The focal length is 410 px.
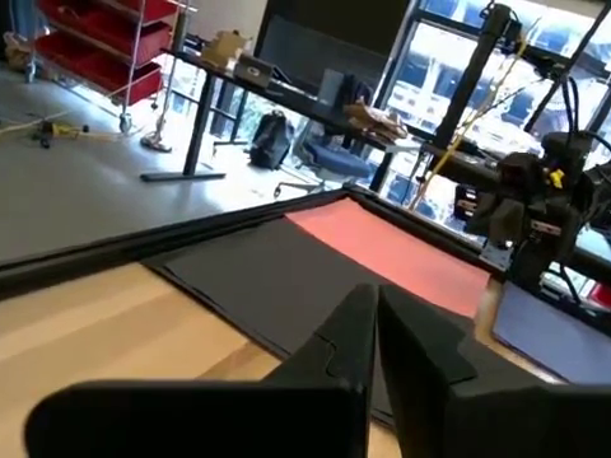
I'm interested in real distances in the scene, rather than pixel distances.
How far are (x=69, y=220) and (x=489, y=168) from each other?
2.021 meters

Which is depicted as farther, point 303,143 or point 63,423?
point 303,143

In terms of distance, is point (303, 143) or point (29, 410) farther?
point (303, 143)

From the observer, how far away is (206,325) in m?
0.356

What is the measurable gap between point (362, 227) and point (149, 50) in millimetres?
3240

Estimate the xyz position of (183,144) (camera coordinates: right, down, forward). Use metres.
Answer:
(-1.072, -0.753, 3.773)

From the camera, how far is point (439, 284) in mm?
597

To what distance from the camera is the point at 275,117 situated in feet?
12.592

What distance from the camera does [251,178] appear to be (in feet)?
12.251

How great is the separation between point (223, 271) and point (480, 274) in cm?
47.1

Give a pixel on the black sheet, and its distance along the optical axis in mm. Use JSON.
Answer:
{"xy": [271, 280], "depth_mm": 453}

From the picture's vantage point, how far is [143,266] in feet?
1.311

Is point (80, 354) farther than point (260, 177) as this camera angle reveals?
No

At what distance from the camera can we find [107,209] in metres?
2.423

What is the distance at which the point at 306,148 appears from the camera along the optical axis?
3.574 metres

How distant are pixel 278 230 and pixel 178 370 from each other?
0.968ft

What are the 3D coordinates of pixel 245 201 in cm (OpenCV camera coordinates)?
(-46.0, -21.1, 325.2)

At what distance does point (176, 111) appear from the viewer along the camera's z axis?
12.846 feet
